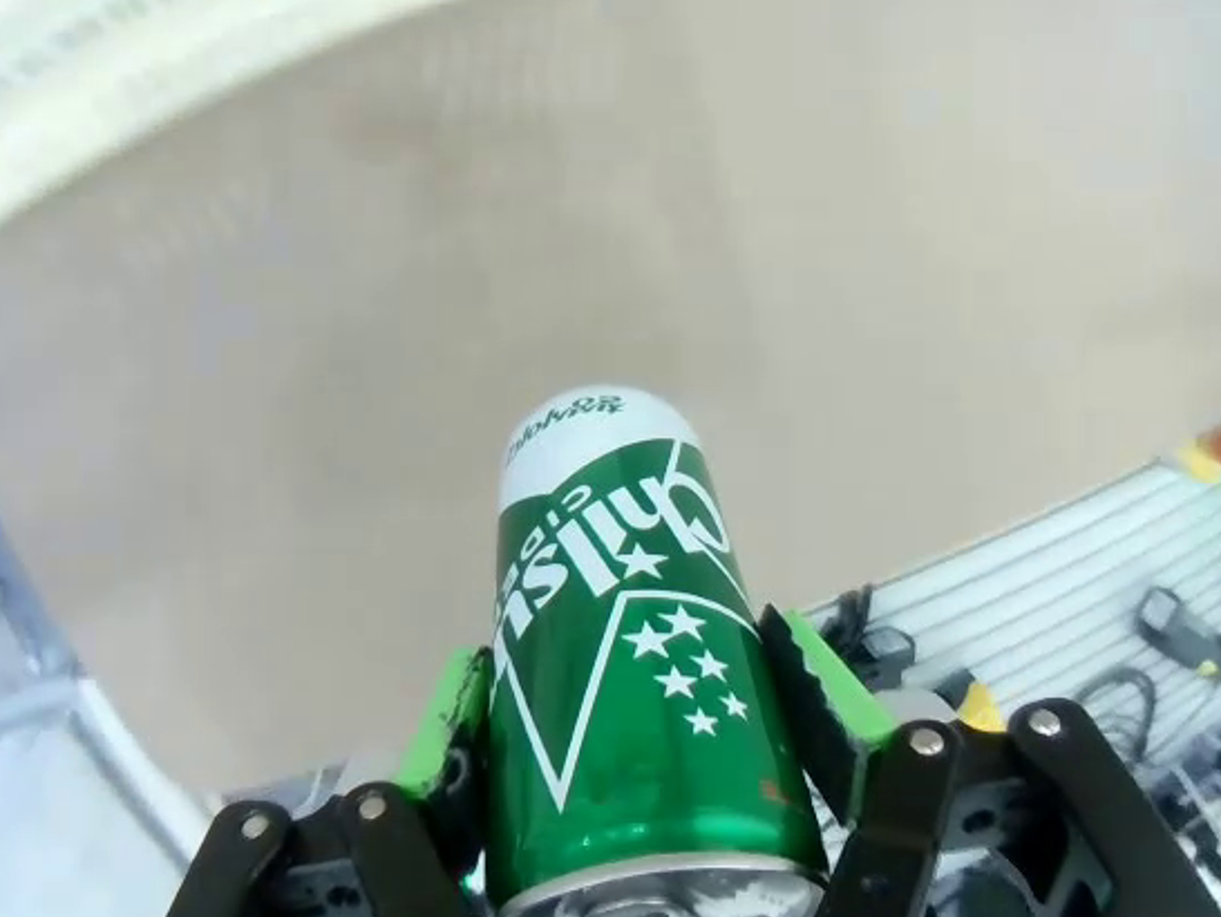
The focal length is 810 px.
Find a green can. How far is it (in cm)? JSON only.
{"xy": [651, 806], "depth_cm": 9.4}
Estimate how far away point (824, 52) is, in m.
0.317
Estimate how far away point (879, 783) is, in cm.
8.8
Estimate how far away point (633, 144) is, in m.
0.325
